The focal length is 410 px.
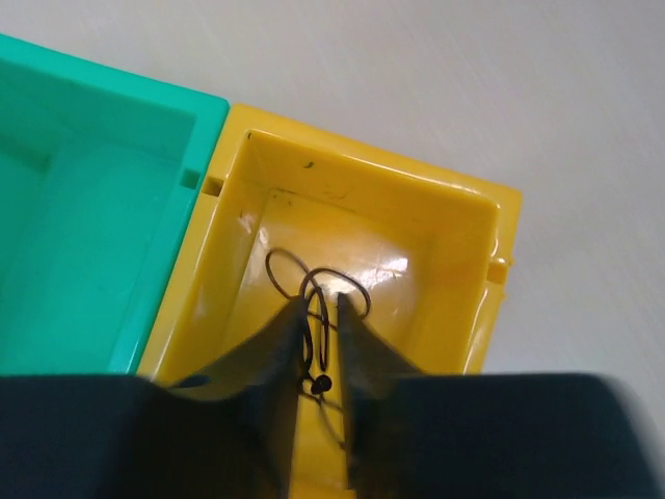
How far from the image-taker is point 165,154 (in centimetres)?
21.5

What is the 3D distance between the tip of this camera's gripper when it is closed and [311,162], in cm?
6.2

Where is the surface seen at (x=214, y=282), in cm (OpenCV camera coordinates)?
(-5.1, 1.2, 17.3)

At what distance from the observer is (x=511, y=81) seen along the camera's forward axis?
0.846ft

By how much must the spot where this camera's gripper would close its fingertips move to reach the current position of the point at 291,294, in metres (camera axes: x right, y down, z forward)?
(-0.018, 0.003, 0.073)

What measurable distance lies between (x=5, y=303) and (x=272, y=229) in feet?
0.47

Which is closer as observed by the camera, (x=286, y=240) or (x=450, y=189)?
(x=450, y=189)

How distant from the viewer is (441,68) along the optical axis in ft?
0.84

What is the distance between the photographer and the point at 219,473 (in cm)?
5.3

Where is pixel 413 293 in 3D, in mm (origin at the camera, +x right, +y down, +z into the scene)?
(43, 22, 224)

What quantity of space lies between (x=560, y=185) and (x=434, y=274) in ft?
0.37

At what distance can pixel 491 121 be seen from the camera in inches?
9.96

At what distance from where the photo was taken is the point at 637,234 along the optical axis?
0.25m

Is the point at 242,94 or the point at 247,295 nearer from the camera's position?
the point at 247,295

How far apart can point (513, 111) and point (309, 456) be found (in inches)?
9.21

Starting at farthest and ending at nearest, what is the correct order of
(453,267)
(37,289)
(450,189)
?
(37,289)
(453,267)
(450,189)

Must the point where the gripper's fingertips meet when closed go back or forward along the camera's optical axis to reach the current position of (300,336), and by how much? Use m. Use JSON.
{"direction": "back", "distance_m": 0.030}

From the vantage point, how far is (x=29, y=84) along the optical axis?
17.0 centimetres

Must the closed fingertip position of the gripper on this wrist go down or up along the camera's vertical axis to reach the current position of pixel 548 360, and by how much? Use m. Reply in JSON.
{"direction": "down", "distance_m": 0.042}

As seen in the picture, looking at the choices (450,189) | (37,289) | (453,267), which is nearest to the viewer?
(450,189)

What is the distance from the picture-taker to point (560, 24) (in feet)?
0.88

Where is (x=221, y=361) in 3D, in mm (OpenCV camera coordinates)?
(-24, 23, 88)

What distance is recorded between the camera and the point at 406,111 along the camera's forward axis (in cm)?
25.0

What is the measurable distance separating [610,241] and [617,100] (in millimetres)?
94

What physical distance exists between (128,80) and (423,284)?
0.16m

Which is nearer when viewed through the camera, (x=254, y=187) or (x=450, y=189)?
(x=450, y=189)

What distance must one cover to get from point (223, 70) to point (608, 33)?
25.1 cm
